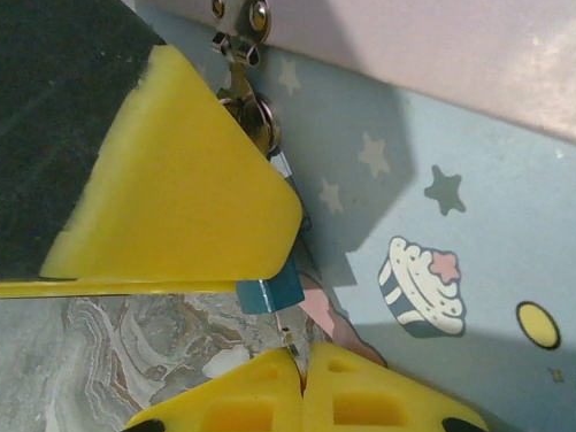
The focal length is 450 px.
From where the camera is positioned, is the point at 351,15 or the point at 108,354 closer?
the point at 351,15

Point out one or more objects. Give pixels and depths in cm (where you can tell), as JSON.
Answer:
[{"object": "small teal padlock", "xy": [270, 294], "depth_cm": 8.4}, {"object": "key", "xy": [292, 346]}, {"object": "pale blue cartoon tin", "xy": [480, 213], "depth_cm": 6.0}]

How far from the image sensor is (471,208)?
61mm

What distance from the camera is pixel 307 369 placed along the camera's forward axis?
0.08 meters

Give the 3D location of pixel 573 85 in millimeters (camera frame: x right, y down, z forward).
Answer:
(28, -13, 42)

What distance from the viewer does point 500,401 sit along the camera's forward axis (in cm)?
6.7

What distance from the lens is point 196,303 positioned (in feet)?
0.66

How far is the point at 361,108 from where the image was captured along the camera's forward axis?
7.2 centimetres

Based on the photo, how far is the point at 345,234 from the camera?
8.6cm

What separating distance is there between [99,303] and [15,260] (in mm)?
183

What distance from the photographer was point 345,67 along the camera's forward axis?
67 mm

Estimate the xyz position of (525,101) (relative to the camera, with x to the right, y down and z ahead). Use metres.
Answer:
(0.025, -0.012, 0.047)

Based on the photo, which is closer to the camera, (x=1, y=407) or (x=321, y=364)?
(x=321, y=364)

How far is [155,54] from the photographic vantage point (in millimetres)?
61

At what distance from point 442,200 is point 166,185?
3.9cm

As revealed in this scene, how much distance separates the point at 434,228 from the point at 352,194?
0.059ft
